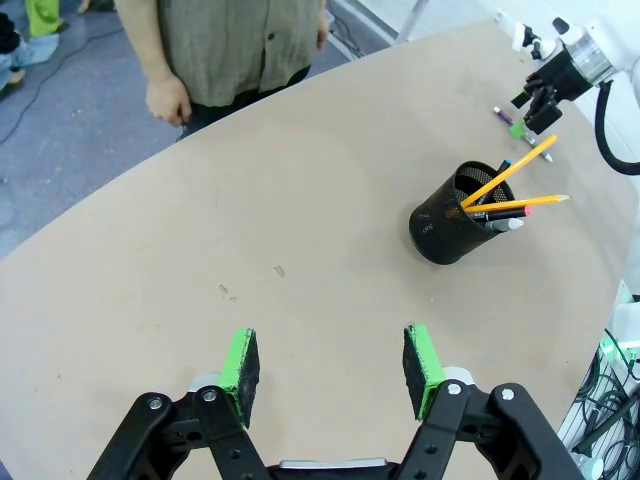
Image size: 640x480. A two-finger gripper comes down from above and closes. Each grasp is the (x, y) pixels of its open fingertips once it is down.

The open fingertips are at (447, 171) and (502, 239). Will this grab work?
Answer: Yes

